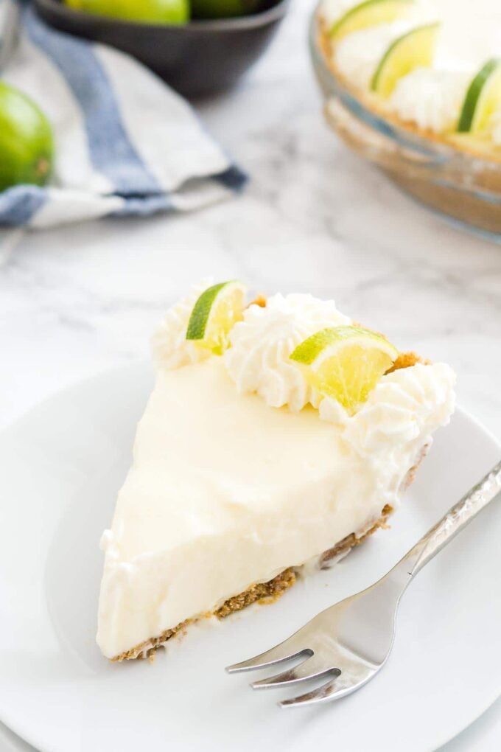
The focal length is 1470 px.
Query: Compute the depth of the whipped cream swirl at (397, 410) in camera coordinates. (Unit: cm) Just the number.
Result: 42.3
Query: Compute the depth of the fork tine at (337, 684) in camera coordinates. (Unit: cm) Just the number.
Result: 39.4
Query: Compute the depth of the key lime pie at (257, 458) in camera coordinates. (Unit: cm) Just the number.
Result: 42.6
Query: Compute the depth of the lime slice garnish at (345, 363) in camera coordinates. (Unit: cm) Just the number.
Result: 43.5
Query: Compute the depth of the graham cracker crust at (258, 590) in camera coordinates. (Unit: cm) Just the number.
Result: 43.3
